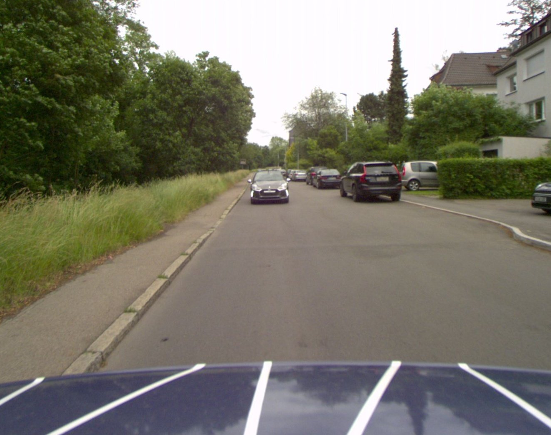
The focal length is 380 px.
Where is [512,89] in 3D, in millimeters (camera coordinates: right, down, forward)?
(18343, -9988, 28843)

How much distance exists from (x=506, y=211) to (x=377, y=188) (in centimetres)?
463

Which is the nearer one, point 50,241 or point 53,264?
point 53,264

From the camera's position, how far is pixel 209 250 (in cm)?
801

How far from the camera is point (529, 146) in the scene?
19.2 m

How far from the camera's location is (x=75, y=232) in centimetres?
651

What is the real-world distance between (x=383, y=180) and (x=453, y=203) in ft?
9.12

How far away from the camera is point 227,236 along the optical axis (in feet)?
31.7

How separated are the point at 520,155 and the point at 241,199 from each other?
14406mm

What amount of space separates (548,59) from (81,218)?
85.8ft

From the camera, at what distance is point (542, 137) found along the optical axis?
22.9 metres

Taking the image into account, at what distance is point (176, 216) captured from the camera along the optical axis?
38.9 ft

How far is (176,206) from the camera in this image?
39.5 ft

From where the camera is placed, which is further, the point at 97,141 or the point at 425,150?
the point at 425,150

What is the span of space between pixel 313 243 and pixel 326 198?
11.5 metres

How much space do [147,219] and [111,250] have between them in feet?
4.61

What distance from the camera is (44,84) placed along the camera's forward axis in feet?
36.8

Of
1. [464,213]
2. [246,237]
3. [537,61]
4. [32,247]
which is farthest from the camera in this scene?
[537,61]

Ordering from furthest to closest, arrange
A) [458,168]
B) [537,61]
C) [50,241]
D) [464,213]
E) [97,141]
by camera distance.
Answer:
[537,61] → [97,141] → [458,168] → [464,213] → [50,241]

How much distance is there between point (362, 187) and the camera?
15.7 m

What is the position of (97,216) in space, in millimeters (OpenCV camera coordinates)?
(-3485, -31, 7379)

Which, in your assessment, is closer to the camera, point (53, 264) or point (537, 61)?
point (53, 264)

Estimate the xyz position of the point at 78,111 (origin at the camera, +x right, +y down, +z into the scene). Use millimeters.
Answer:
(-7442, -4007, 13778)
